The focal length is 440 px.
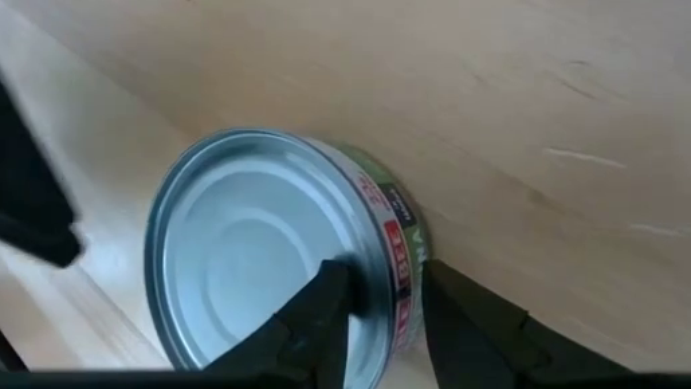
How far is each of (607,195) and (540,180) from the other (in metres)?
0.016

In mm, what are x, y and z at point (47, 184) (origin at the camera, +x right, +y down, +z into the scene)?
(-84, -3, 123)

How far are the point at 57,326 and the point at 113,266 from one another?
71 mm

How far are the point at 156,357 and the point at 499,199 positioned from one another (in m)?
0.170

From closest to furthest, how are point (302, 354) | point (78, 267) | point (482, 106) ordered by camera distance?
1. point (302, 354)
2. point (482, 106)
3. point (78, 267)

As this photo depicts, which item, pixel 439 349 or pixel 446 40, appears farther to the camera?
pixel 446 40

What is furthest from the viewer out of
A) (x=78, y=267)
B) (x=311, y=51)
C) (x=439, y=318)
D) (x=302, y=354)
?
(x=78, y=267)

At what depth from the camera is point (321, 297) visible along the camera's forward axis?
0.079 m

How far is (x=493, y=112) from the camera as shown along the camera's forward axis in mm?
118

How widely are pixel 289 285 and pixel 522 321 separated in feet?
0.215

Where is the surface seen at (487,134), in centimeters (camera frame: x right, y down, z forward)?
(3.9, -1.6, 11.9)

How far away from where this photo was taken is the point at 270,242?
11.9 centimetres

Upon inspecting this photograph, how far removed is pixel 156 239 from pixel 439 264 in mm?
90

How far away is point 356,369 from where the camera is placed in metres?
0.109

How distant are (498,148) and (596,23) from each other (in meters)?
0.037

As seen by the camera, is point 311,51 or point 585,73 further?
point 311,51

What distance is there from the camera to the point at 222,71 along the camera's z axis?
0.165 meters

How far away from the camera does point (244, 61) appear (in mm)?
159

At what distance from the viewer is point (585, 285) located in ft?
0.359

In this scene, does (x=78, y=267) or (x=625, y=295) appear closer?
(x=625, y=295)

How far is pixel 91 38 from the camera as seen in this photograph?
20.2 cm

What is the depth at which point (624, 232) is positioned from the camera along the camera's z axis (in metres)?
0.104

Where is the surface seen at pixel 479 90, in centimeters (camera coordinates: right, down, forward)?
(3.7, -2.8, 11.9)
